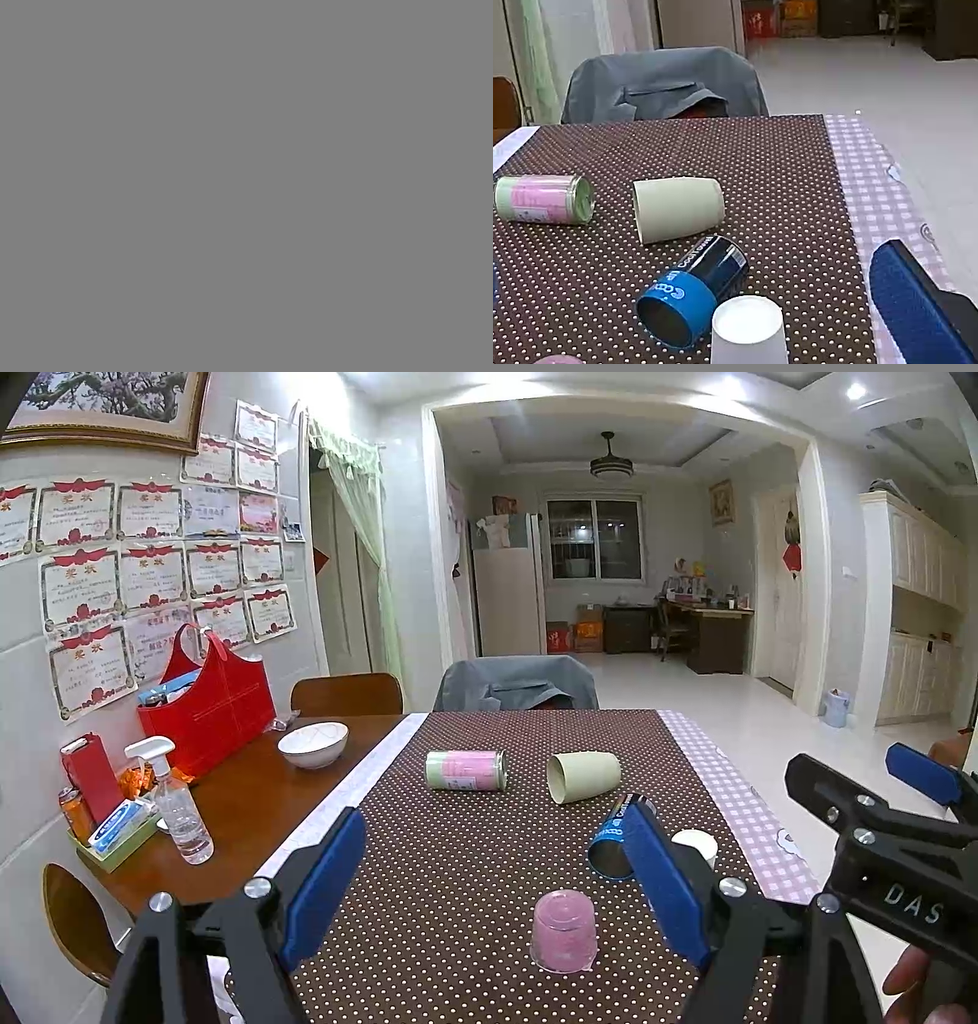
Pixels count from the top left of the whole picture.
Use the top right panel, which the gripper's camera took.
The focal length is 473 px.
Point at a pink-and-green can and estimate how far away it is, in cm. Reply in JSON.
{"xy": [545, 198], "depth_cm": 60.6}
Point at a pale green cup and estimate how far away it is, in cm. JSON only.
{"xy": [678, 208], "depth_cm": 54.9}
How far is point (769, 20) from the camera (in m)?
4.789
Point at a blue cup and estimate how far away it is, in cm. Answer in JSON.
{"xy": [692, 290], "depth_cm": 39.7}
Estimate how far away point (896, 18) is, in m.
4.178
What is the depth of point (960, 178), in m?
1.873
